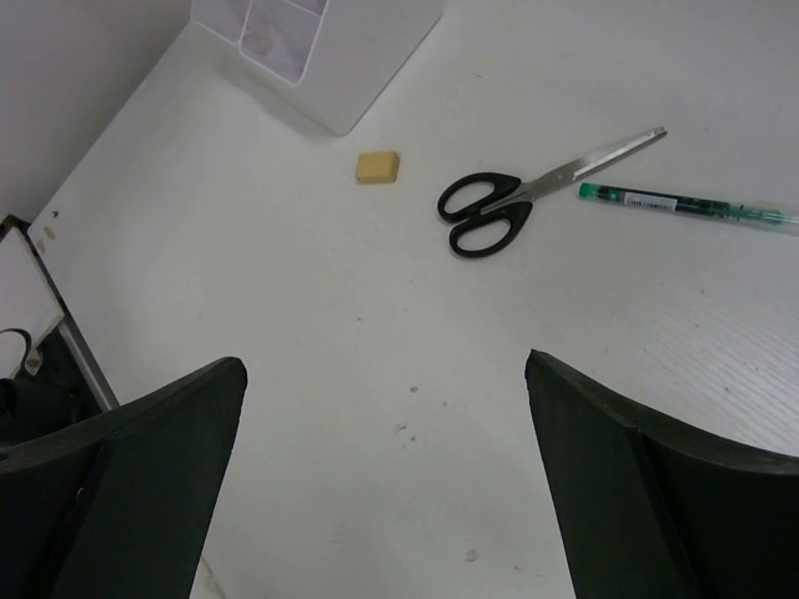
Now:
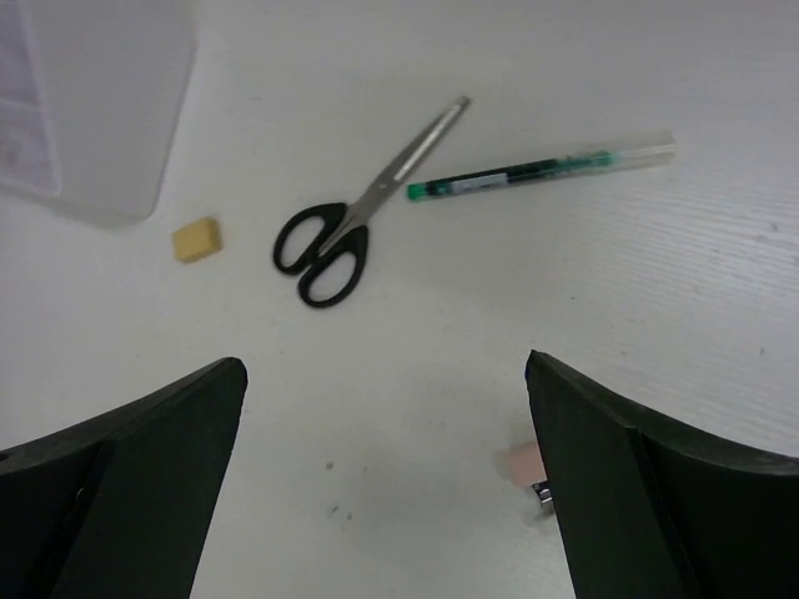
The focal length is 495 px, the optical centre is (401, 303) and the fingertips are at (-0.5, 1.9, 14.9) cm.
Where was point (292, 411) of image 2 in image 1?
[400, 333]
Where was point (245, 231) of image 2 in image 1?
[420, 173]
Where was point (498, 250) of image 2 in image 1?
[643, 263]
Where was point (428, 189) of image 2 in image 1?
[600, 191]
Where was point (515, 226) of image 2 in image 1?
[667, 248]
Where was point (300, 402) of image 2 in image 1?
[410, 328]
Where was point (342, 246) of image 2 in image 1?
[504, 212]
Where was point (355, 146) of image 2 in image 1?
[547, 137]
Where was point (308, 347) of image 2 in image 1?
[438, 285]
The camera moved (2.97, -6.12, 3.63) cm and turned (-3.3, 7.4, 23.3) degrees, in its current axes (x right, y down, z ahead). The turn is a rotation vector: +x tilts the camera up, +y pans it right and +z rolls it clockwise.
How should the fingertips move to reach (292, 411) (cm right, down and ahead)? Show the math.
In image 1: (400, 333)
Lens distortion: small
With the camera's turn undone = (400, 333) rotated by (3.3, -7.4, -23.3) degrees = (344, 316)
Disparity in y = 316 - 411 = -95 px
Pixels from centre = 316 - 303 = 13 px
Depth = (focal length * move down - pixels from centre * move ahead) / disparity = (495 * (-6.12) - 13 * 3.63) / (-95) = (-3029.4 - 47.19) / (-95) = -3076.59 / (-95) = 32.4 cm
Right of the camera = (x - centre x) * depth / focal length = (292 - 401) * 32.4 / 495 = -7.1 cm
Down from the camera = (y - centre y) * depth / focal length = (411 - 303) * 32.4 / 495 = 7.1 cm
Offset = (right, down, depth) - fingertips = (-7.1, 7.1, 32.4) - (-0.5, 1.9, 14.9) = (-6.6, 5.2, 17.5) cm
Between the fingers? no
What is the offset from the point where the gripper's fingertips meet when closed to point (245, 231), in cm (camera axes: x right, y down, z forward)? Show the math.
In image 1: (420, 173)
Lens distortion: small
With the camera's turn undone = (420, 173) rotated by (3.3, -7.4, -23.3) degrees = (297, 157)
Disparity in y = 157 - 231 = -74 px
Pixels from centre = 157 - 303 = -146 px
Depth = (focal length * move down - pixels from centre * move ahead) / disparity = (495 * (-6.12) - (-146) * 3.63) / (-74) = (-3029.4 - (-529.98)) / (-74) = -2499.42 / (-74) = 33.8 cm
Right of the camera = (x - centre x) * depth / focal length = (245 - 401) * 33.8 / 495 = -10.7 cm
Down from the camera = (y - centre y) * depth / focal length = (231 - 303) * 33.8 / 495 = -4.9 cm
Offset = (right, down, depth) - fingertips = (-10.7, -4.9, 33.8) - (-0.5, 1.9, 14.9) = (-10.2, -6.8, 18.9) cm
Between the fingers? no
